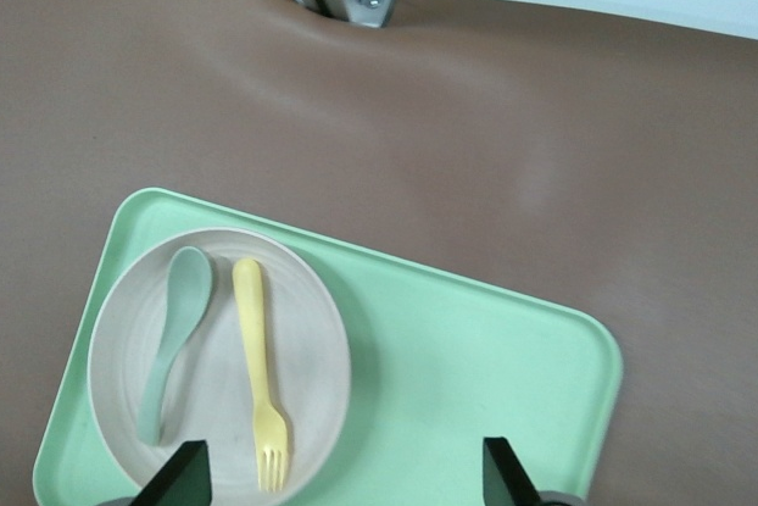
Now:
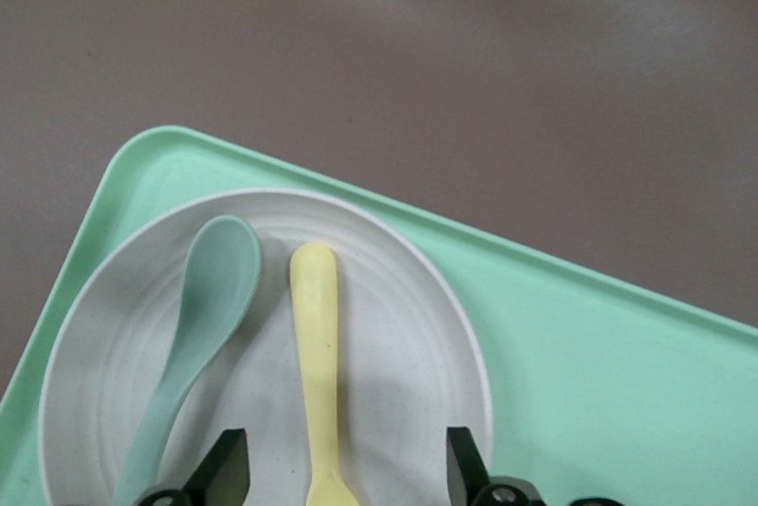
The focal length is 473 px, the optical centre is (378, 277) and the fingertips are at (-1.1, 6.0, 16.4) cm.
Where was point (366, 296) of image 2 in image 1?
[281, 289]
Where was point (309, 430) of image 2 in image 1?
[250, 377]
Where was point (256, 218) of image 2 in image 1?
[209, 245]
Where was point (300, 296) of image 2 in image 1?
[239, 293]
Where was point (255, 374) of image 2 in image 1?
[217, 345]
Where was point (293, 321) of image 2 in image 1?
[236, 309]
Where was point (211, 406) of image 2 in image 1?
[192, 367]
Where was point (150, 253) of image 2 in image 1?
[145, 273]
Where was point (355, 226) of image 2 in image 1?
[266, 247]
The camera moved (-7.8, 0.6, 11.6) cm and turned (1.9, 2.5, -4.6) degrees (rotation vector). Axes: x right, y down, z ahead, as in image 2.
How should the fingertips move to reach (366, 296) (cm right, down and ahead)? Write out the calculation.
Same point in image 1: (281, 289)
Lens distortion: small
Corrected for the turn = (281, 289) rotated by (-1.9, -2.5, 4.6) degrees = (258, 296)
Parallax in x = 258 - 366 = -108 px
Pixels from centre = 258 - 378 = -120 px
Depth = (focal length * move right - pixels from centre * move ahead) / parallax = (473 * (-7.8) - (-120) * 11.6) / (-108) = (-3689.4 - (-1392)) / (-108) = -2297.4 / (-108) = 21.3 cm
Right of the camera = (x - centre x) * depth / focal length = (366 - 378) * 21.3 / 473 = -0.5 cm
Down from the camera = (y - centre y) * depth / focal length = (296 - 277) * 21.3 / 473 = 0.9 cm
Offset = (right, down, depth) - fingertips = (-0.5, 0.9, 21.3) - (-1.1, 6.0, 16.4) = (0.6, -5.1, 4.9) cm
Between the fingers? no
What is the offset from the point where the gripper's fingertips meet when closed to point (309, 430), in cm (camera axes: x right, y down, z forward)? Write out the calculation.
Same point in image 1: (250, 377)
Lens distortion: small
Corrected for the turn = (250, 377) rotated by (-1.9, -2.5, 4.6) degrees = (218, 383)
Parallax in x = 218 - 309 = -91 px
Pixels from centre = 218 - 378 = -160 px
Depth = (focal length * move right - pixels from centre * move ahead) / parallax = (473 * (-7.8) - (-160) * 11.6) / (-91) = (-3689.4 - (-1856)) / (-91) = -1833.4 / (-91) = 20.1 cm
Right of the camera = (x - centre x) * depth / focal length = (309 - 378) * 20.1 / 473 = -2.9 cm
Down from the camera = (y - centre y) * depth / focal length = (430 - 277) * 20.1 / 473 = 6.5 cm
Offset = (right, down, depth) - fingertips = (-2.9, 6.5, 20.1) - (-1.1, 6.0, 16.4) = (-1.8, 0.5, 3.7) cm
Between the fingers? no
